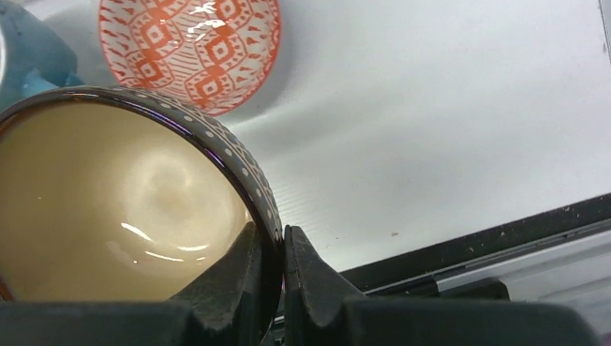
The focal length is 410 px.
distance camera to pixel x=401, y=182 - 33.6 cm
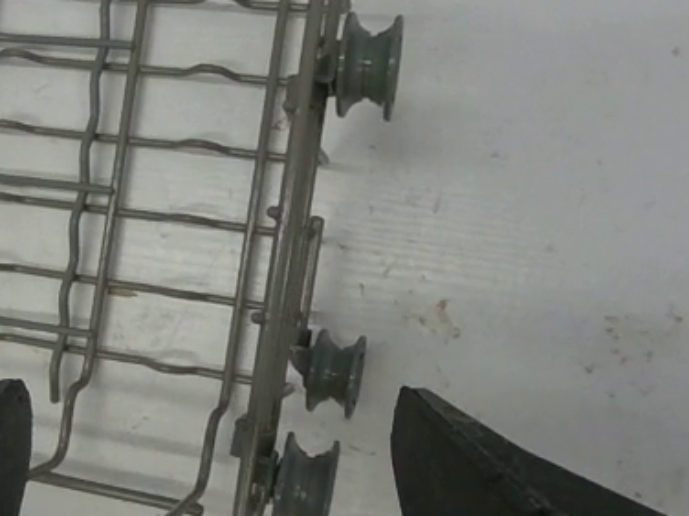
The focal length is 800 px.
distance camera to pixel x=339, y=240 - 30.7 cm
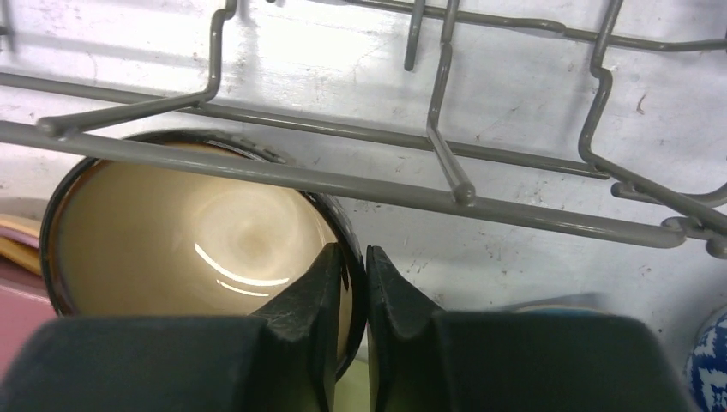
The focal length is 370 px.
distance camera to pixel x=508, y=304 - 18.7 cm
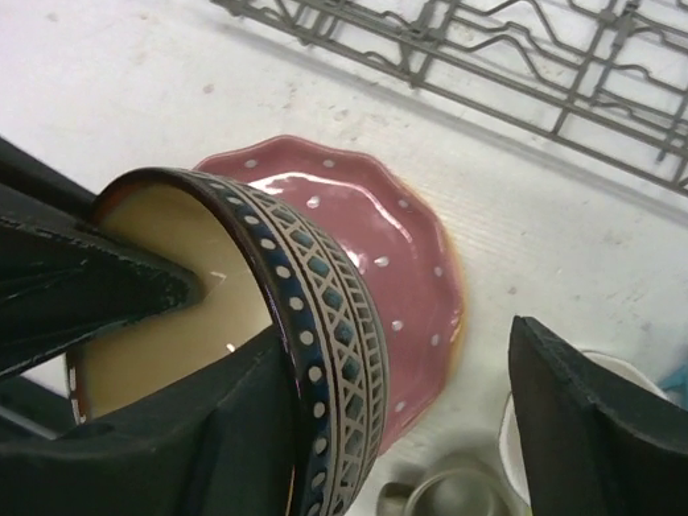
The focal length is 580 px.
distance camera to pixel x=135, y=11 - 44.6 cm
